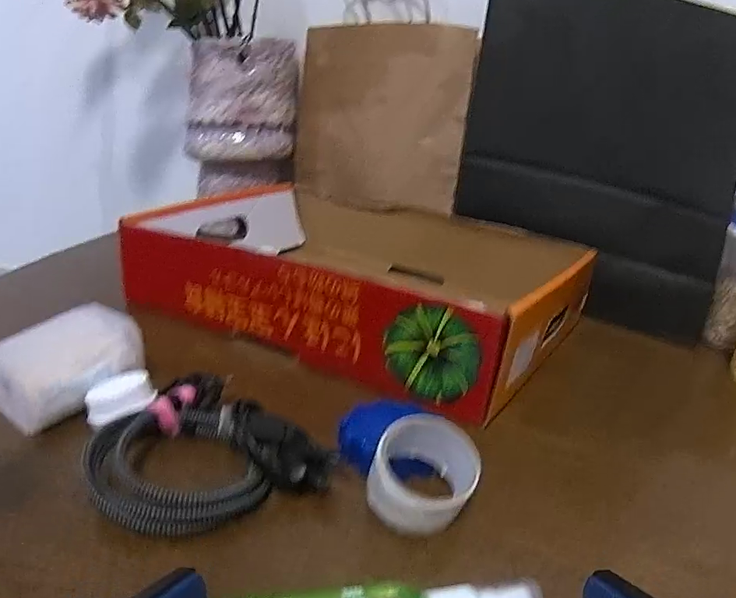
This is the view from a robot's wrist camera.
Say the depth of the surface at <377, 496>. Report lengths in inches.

Roughly 9.3 inches.

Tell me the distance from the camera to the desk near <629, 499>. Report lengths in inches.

The depth is 10.4 inches.

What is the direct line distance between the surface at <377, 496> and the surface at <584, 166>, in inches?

Roughly 15.2 inches in a straight line.

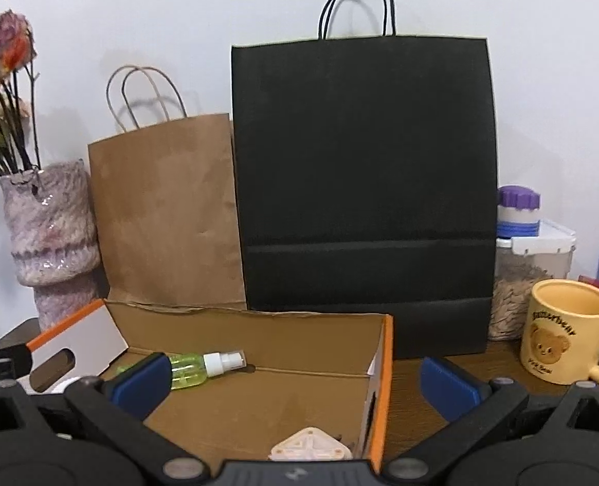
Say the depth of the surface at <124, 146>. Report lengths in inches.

Roughly 16.9 inches.

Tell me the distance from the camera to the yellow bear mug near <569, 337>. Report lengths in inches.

The depth is 10.9 inches.

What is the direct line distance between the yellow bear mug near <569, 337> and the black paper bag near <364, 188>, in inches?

Roughly 9.5 inches in a straight line.

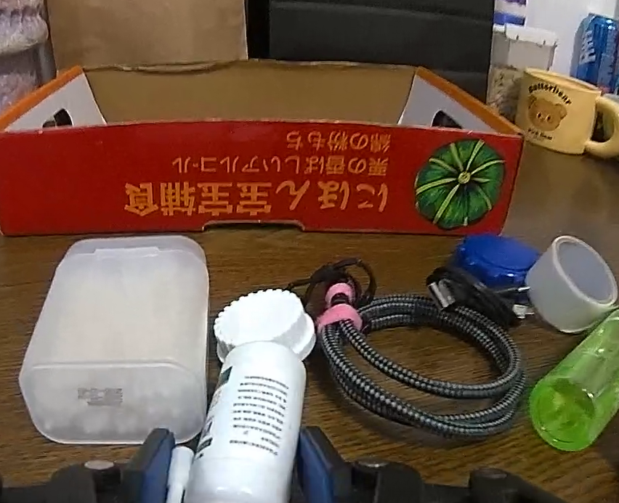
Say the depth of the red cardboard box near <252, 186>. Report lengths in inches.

Roughly 12.2 inches.

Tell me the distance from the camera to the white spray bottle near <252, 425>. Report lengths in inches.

The depth is 5.3 inches.

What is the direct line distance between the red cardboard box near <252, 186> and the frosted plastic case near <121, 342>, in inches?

Roughly 6.2 inches in a straight line.

